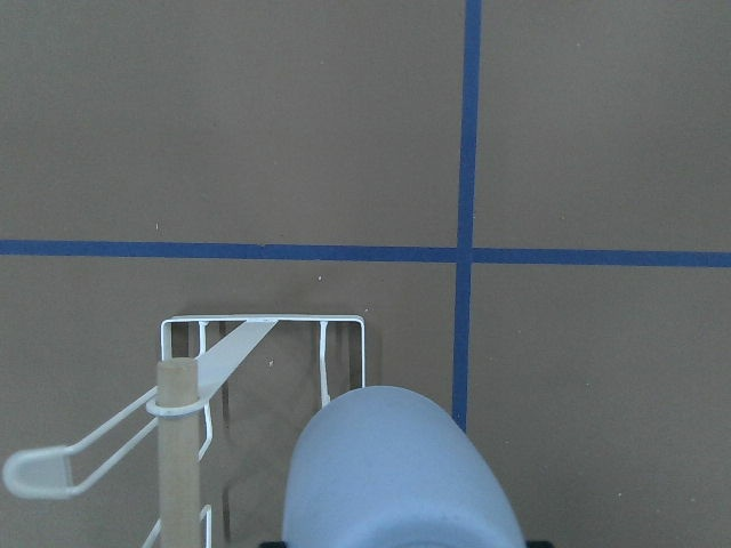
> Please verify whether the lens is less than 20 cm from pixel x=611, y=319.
No
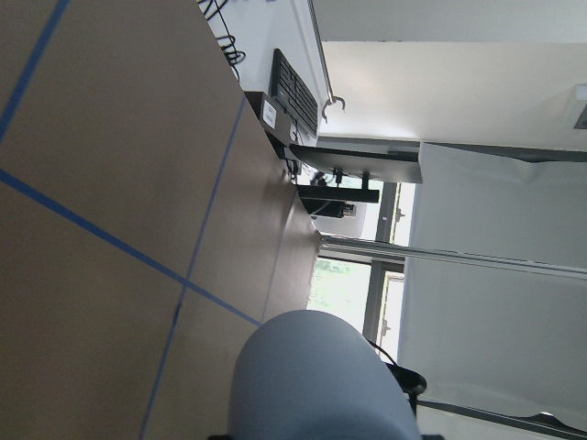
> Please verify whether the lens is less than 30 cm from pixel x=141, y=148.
No
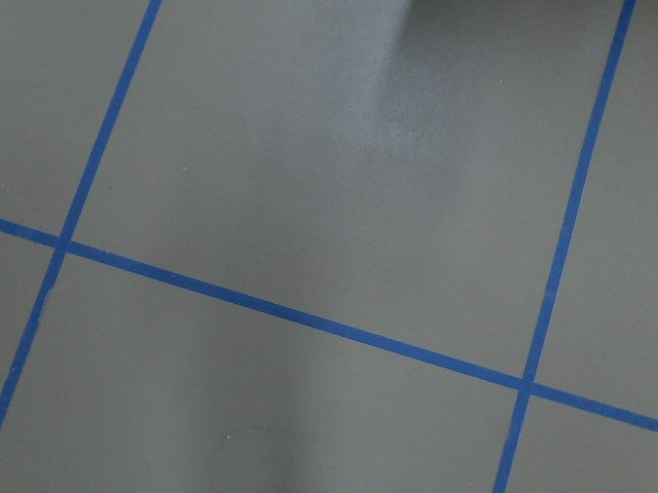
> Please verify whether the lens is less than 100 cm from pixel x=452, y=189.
Yes
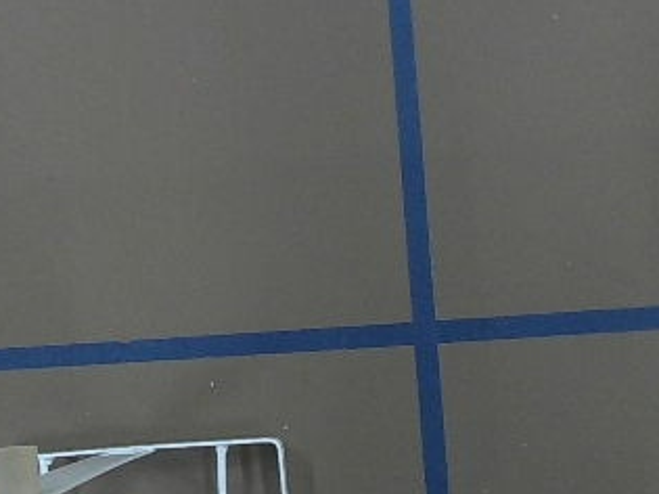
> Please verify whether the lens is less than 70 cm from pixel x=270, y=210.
Yes
